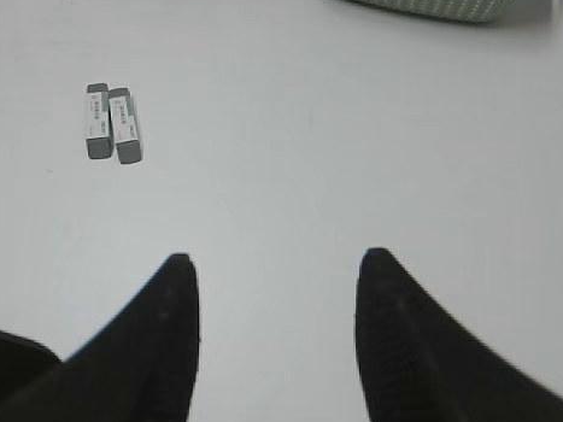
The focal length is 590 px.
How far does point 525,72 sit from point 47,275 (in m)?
0.363

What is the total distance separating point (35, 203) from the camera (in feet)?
1.231

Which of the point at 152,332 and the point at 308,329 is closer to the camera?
the point at 152,332

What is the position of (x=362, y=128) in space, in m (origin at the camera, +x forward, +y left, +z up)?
(0.412, -0.057, 0.058)

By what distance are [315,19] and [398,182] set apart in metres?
0.169

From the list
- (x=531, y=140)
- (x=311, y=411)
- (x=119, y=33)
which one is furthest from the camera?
(x=119, y=33)

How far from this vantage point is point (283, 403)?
1.031 feet

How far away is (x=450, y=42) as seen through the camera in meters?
0.462

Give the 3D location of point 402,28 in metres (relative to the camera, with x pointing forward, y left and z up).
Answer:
(0.471, -0.098, 0.148)

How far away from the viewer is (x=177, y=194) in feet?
1.247

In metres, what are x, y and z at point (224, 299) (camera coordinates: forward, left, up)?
(0.343, 0.032, -0.051)

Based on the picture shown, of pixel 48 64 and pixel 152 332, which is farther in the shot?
pixel 48 64

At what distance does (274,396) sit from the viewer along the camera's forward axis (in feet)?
1.037

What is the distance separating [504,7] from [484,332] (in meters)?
0.264

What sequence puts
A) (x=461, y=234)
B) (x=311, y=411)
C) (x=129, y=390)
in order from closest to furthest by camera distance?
(x=129, y=390)
(x=311, y=411)
(x=461, y=234)

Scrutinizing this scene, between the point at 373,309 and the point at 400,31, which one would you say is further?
the point at 400,31

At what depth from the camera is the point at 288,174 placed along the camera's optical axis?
15.35 inches

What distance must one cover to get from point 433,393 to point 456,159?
34.3 cm

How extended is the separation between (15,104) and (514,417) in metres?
0.422

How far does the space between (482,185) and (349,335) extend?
0.457 ft

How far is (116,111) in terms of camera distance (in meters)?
0.404

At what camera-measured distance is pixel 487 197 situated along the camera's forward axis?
0.383 metres

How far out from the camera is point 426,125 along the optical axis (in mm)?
415
